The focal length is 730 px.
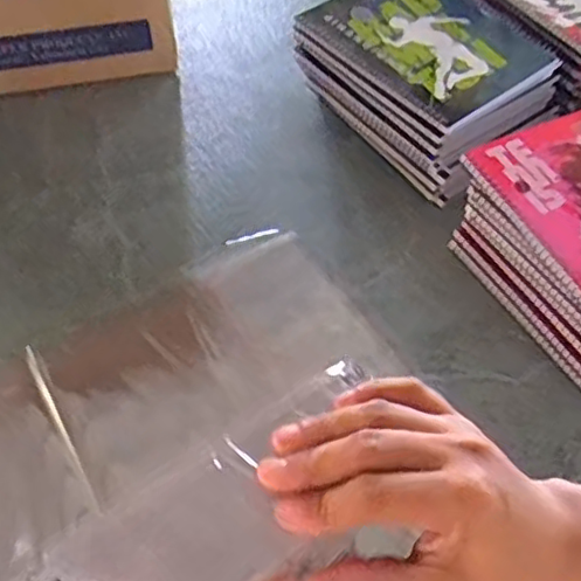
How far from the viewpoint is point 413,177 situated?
2.174 feet

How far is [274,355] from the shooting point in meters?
0.577

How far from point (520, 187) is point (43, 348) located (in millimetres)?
387

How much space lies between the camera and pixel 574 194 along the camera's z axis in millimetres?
541

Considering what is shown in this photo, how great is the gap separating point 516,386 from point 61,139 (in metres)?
0.479

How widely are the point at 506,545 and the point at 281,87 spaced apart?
0.579 m

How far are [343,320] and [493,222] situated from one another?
0.469 ft

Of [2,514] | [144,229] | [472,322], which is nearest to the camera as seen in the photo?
[2,514]

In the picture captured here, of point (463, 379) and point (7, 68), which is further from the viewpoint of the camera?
point (7, 68)

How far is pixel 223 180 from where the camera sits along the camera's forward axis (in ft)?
2.258

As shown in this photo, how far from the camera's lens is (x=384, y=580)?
11.25 inches

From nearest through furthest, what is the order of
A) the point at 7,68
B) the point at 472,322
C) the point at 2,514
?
the point at 2,514 < the point at 472,322 < the point at 7,68

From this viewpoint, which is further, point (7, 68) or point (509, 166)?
point (7, 68)

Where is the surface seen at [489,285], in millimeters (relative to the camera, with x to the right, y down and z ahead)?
(167, -4, 603)

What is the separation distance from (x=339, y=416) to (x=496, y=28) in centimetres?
50.2

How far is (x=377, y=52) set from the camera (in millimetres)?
646

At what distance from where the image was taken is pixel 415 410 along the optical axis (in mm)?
304

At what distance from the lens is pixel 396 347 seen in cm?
57.6

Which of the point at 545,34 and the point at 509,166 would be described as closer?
the point at 509,166

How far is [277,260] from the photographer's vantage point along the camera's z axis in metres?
0.624

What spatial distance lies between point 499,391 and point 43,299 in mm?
368

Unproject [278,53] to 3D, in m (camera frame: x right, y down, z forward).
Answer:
(-0.012, -0.255, 0.788)

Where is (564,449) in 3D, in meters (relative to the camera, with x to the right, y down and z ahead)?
(0.202, 0.117, 0.527)
